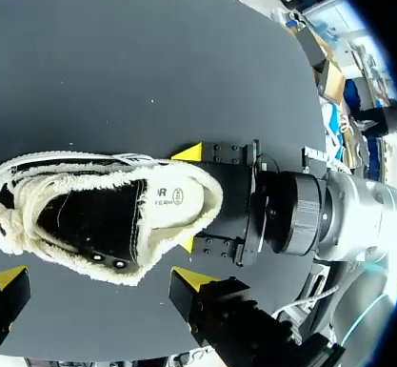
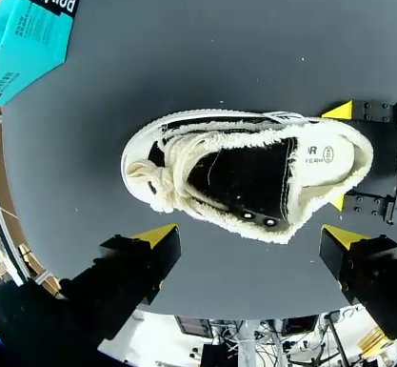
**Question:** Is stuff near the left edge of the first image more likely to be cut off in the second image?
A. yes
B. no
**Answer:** B

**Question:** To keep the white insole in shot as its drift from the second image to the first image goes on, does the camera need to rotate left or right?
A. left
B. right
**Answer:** A

